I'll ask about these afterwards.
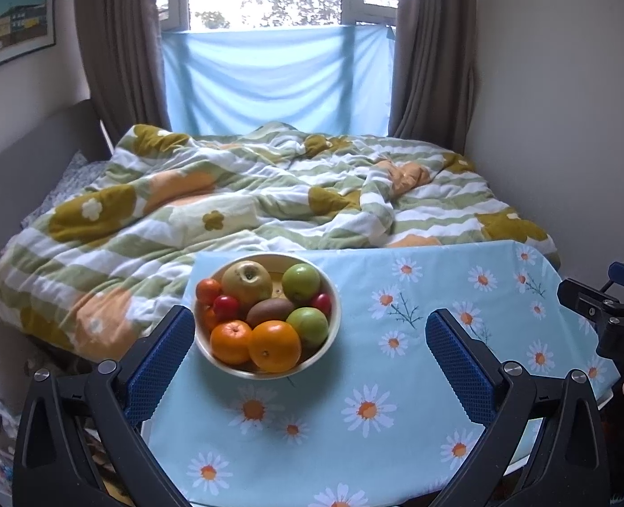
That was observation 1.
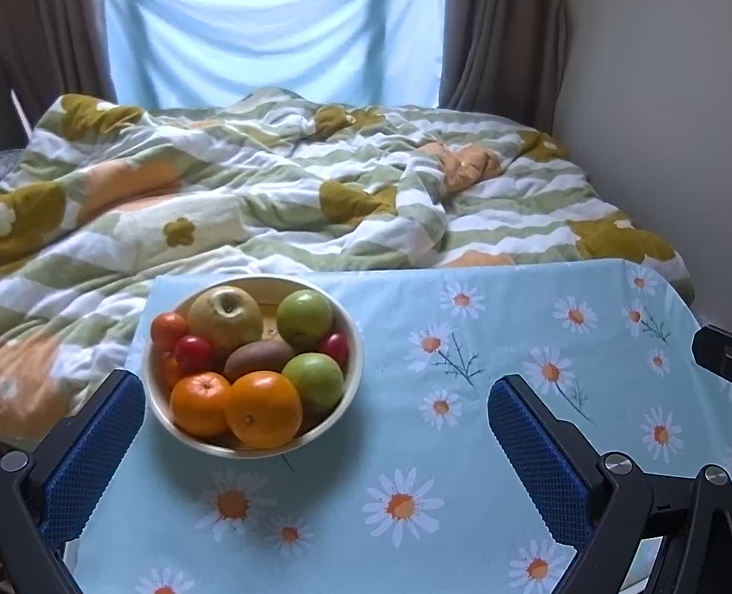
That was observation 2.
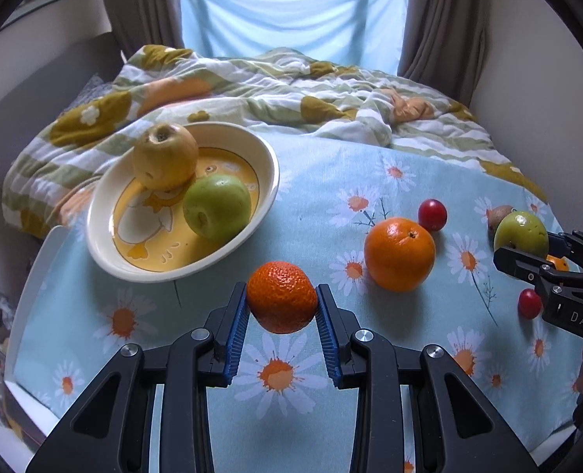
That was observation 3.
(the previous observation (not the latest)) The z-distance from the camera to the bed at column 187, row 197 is 80.5 cm.
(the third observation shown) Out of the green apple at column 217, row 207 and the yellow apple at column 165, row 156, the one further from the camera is the yellow apple.
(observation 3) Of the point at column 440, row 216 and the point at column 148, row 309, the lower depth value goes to the point at column 148, row 309.
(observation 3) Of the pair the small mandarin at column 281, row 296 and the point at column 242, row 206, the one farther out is the point at column 242, row 206.
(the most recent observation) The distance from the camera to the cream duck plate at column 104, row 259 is 15.2 cm.
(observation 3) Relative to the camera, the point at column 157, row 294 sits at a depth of 17.5 cm.
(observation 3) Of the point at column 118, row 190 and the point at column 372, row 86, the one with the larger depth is the point at column 372, row 86.
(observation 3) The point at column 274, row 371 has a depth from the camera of 14.8 cm.
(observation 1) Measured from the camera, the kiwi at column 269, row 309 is 33.3 cm away.
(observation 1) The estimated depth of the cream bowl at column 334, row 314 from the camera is 35.2 cm.
